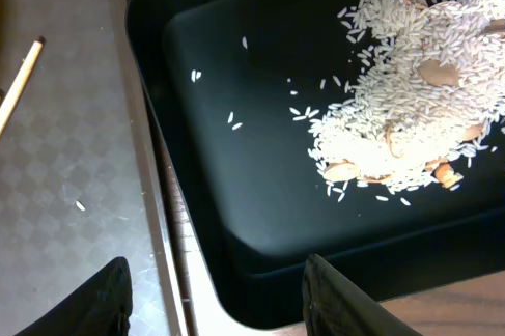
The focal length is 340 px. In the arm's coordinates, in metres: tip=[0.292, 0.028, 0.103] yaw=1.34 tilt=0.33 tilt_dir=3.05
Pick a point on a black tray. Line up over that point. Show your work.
Black tray: at (468, 232)
Going straight down, the gripper lands at: (220, 201)
Gap right in the image ≈ 0.143 m
Gap up in the image ≈ -0.016 m
Image right, in the arm's axes = (cos(yaw), sin(yaw)) = (cos(1.34), sin(1.34)) = (0.229, 0.973)
Image up, in the arm's axes = (-sin(yaw), cos(yaw)) = (-0.973, 0.229)
Move = gap right · image right + gap up · image up = 0.143 · (0.229, 0.973) + (-0.016) · (-0.973, 0.229) = (0.048, 0.135) m
Goal = tip + move = (0.292, 0.028) + (0.048, 0.135) = (0.340, 0.163) m
Length of the move = √(0.048² + 0.135²) = 0.143 m
Lined up already (within 0.02 m)? 0.143 ≥ 0.02, so no
